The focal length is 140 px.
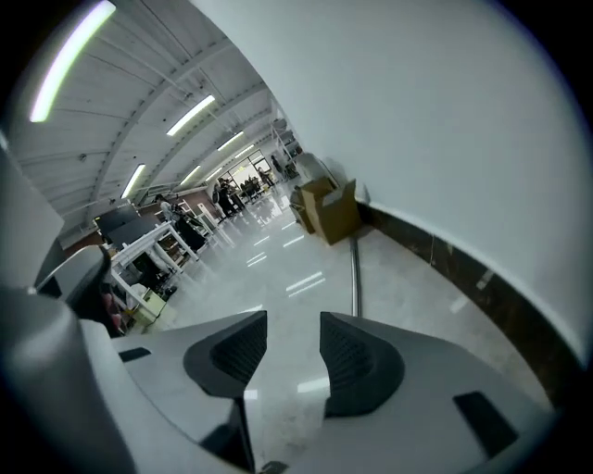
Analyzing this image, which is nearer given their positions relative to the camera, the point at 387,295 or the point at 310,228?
the point at 387,295

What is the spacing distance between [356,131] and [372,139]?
6.1 centimetres

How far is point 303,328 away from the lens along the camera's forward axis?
31.4cm

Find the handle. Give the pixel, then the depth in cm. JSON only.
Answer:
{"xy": [355, 278], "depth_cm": 35.6}

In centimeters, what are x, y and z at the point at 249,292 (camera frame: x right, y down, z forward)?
(-19.4, 22.2, 56.0)

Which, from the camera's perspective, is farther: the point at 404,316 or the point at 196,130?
the point at 196,130

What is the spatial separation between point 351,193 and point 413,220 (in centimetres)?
22.4

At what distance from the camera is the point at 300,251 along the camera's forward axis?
0.62 m

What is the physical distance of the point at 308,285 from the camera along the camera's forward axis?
42.9cm

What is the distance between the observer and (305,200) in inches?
23.09

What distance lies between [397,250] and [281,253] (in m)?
0.51

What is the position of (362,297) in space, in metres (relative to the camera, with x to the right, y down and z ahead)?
(0.161, 0.138, 0.303)

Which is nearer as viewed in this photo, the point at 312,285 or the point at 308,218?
the point at 312,285

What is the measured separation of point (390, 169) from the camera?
269 mm

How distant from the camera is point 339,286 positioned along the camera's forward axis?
1.198 ft

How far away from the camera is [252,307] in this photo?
0.47 metres

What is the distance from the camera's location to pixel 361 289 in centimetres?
32.2

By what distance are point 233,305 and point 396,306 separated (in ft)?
1.89
